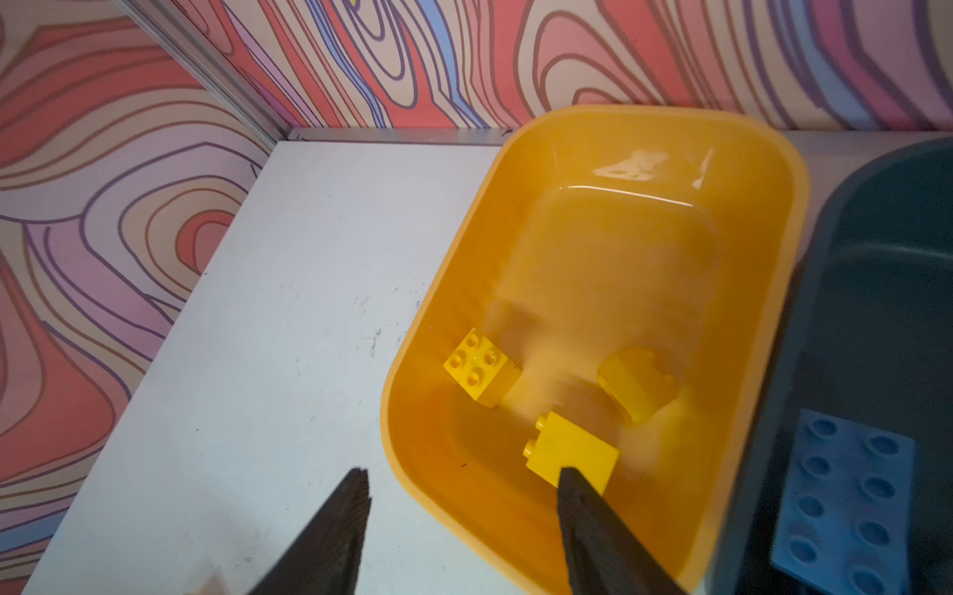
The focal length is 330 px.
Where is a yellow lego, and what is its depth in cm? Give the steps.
Pixel: (564, 447)
Endpoints: (553, 485), (585, 431)
Size in pixels = sqrt((585 - 553)**2 + (485 - 431)**2) = 63 px
Real size ~ 3.1 cm
Distance = focal length * real size / size in pixels = 330 * 3.1 / 63 = 16.2 cm
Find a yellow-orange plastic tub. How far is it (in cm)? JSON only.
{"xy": [627, 240], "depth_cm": 24.0}
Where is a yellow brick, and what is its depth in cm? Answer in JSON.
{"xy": [640, 389], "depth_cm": 17.6}
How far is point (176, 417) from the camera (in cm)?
36.1
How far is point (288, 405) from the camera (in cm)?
30.9
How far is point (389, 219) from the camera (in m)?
0.346
